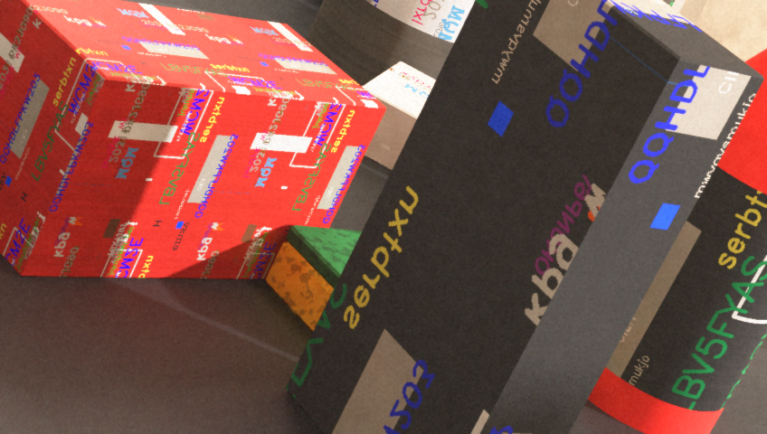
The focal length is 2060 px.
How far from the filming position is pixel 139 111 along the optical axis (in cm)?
66.2

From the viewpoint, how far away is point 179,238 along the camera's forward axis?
0.71 m

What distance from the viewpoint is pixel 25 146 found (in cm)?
67.1

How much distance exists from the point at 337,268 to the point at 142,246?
0.07 metres

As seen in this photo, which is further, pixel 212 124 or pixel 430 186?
pixel 212 124

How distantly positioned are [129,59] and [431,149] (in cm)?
10.6

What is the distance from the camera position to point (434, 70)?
0.99 m

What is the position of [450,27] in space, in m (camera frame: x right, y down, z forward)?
(0.032, -0.091, 0.984)

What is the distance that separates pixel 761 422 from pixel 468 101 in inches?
10.81

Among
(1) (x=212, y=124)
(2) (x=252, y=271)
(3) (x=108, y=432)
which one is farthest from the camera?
(2) (x=252, y=271)

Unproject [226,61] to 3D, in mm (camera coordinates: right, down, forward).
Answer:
(-54, -53, 707)

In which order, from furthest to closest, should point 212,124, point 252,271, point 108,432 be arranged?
1. point 252,271
2. point 212,124
3. point 108,432

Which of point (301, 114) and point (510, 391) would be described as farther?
point (301, 114)

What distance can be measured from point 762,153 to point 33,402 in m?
0.28

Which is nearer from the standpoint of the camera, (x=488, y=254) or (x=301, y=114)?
(x=488, y=254)

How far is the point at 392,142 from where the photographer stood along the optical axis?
2.985 ft

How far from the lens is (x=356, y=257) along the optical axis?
66.1cm

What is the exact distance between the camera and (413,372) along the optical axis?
63.6 centimetres

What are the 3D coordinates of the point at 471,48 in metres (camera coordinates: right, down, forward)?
(0.027, -0.052, 0.630)

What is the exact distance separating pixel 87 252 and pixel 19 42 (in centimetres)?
7.3

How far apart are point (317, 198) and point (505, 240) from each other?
0.15 meters

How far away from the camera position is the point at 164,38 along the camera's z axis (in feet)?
2.30

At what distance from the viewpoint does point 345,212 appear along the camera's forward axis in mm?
845
